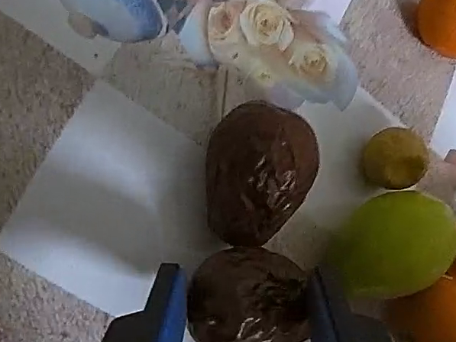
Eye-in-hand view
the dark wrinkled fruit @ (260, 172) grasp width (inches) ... 1.3
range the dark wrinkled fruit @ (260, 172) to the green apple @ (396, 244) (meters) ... 0.053
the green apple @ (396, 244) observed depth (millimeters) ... 146
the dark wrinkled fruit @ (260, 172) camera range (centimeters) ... 13.5
